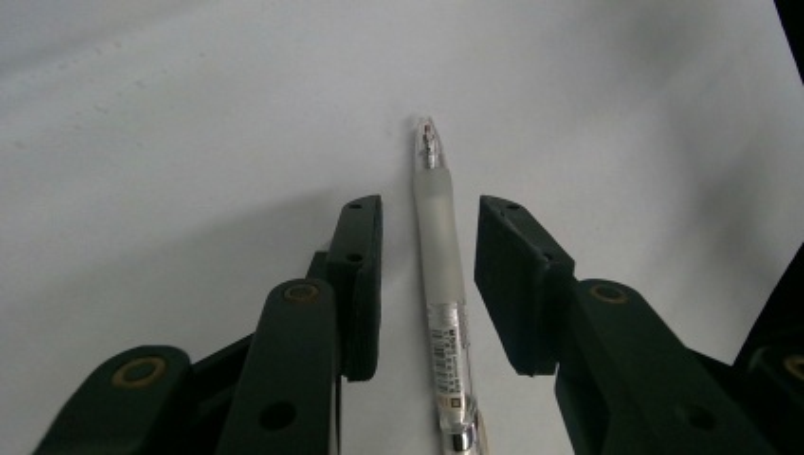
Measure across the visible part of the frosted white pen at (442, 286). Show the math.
Physical span ≈ 1.2 cm
Endpoints: (425, 288), (464, 284)
Span in pixels = √((464 − 425)² + (288 − 284)²) = 39 px
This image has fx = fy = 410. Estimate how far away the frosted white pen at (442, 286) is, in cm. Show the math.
Distance = focal length × physical span ÷ span in pixels = 410 × 1.2 ÷ 39 = 12.6 cm
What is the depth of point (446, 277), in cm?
12.2
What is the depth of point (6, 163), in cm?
8.0
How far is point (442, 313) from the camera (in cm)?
12.1
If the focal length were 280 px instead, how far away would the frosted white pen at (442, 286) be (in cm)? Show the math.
Distance = focal length × physical span ÷ span in pixels = 280 × 1.2 ÷ 39 = 8.6 cm
